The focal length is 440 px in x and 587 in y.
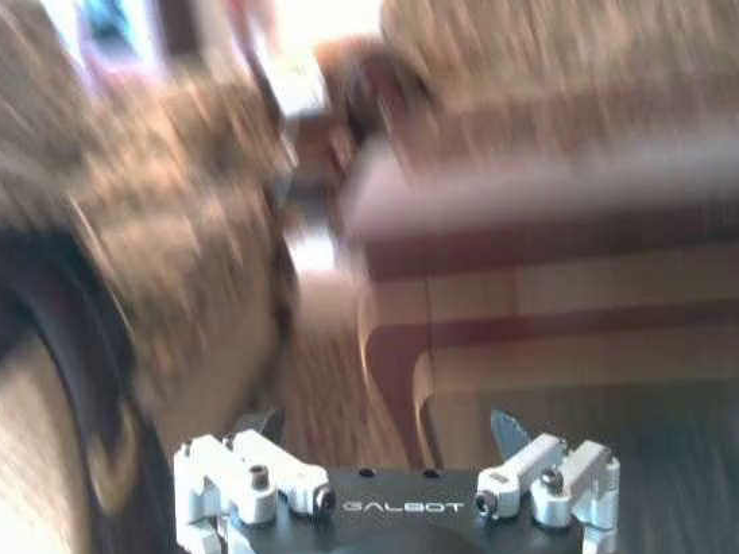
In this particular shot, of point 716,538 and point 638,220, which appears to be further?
point 716,538

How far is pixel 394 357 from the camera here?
2.371ft

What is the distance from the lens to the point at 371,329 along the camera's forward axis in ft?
2.35

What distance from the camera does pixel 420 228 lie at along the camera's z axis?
652 mm

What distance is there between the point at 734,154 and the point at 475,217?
34.6 centimetres

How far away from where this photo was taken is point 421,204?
64.1 centimetres

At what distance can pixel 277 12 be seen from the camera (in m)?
2.50

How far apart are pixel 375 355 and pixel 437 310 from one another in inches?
4.82

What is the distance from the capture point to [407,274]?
683 millimetres

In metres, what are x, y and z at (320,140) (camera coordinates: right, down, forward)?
(-0.203, -0.421, 1.802)

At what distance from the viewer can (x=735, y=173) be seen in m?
0.59

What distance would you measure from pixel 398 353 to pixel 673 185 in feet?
1.42

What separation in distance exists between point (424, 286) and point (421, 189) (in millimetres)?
113

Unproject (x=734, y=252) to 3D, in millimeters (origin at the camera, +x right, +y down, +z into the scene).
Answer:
(512, -26, 616)

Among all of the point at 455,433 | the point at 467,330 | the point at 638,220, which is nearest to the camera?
the point at 638,220

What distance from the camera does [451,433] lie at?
0.80 m

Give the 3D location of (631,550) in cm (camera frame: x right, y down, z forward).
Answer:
(45.5, 35.6, 76.1)

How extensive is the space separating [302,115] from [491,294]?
1.32 m

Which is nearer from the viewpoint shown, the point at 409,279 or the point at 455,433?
the point at 409,279

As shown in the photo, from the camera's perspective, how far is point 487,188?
0.63 metres

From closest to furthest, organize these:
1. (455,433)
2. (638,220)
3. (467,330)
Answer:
1. (638,220)
2. (467,330)
3. (455,433)

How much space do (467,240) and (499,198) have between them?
6.3cm

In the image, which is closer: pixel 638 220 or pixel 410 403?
pixel 638 220
